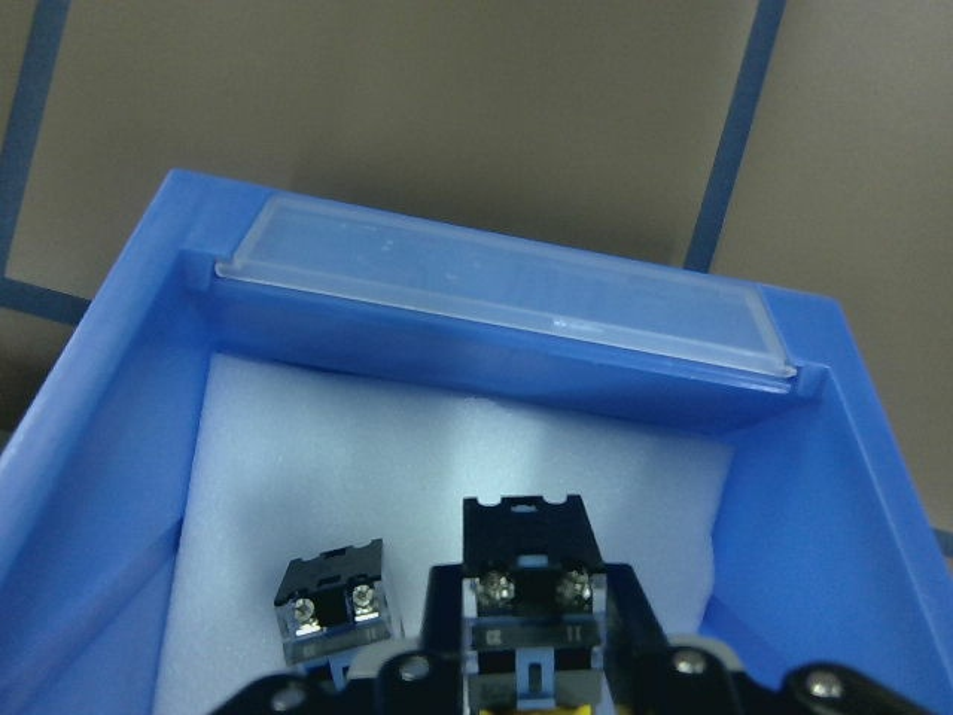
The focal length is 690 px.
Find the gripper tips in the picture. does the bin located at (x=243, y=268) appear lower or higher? Higher
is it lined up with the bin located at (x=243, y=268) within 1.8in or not No
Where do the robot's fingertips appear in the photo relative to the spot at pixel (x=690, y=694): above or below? Above
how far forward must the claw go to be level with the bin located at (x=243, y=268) 0.024m
